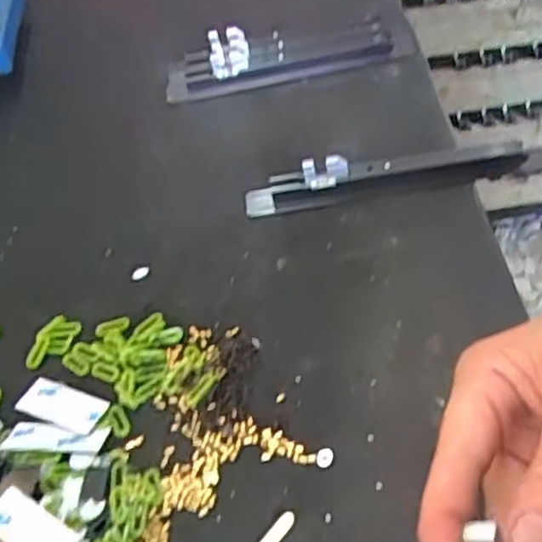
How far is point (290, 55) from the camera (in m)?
0.556
